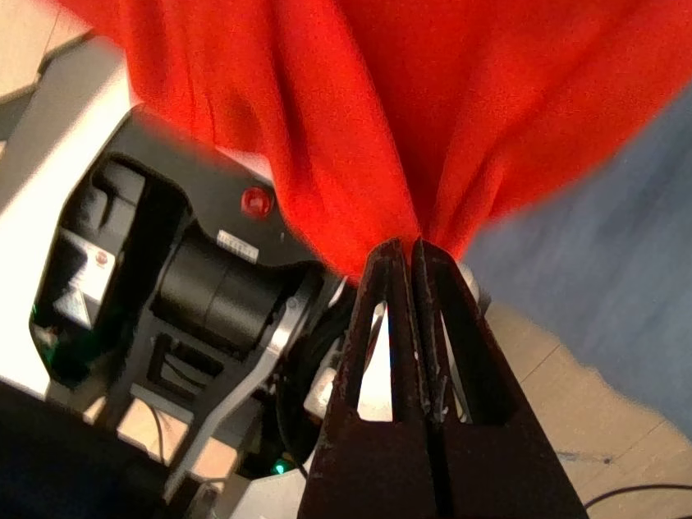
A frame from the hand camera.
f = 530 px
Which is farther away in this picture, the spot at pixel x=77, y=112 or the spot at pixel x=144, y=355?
The spot at pixel x=144, y=355

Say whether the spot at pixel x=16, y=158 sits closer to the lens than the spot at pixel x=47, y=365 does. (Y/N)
Y

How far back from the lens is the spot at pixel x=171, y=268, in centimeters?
~52.1 centimetres

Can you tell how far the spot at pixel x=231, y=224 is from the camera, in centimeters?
~46.3 centimetres

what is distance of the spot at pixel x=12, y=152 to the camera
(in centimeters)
~46.9 centimetres

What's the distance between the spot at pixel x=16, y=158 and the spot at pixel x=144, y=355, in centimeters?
~22.0 centimetres

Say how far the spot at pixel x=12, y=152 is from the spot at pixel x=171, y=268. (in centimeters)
~16.9 centimetres

